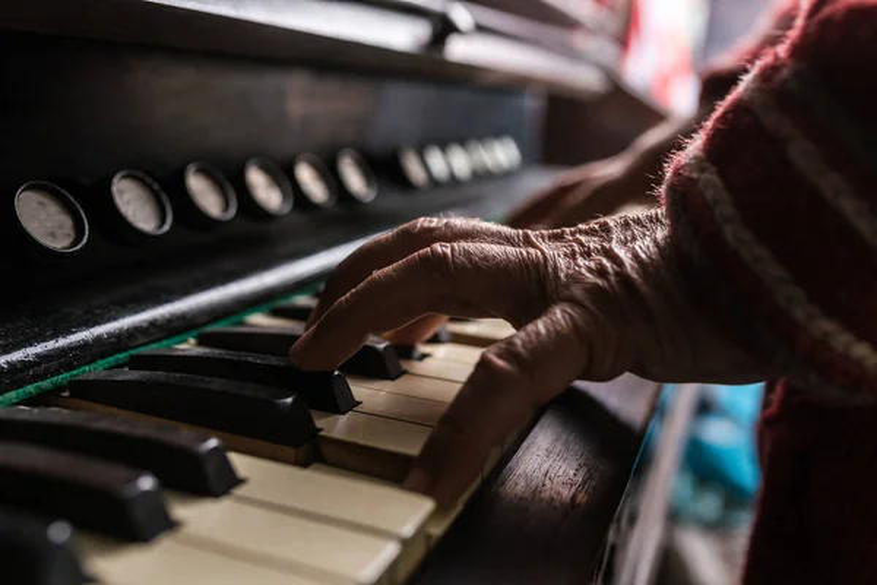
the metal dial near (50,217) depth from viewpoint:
39.7 centimetres
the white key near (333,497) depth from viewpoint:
31.4 centimetres
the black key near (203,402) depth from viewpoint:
34.5 centimetres
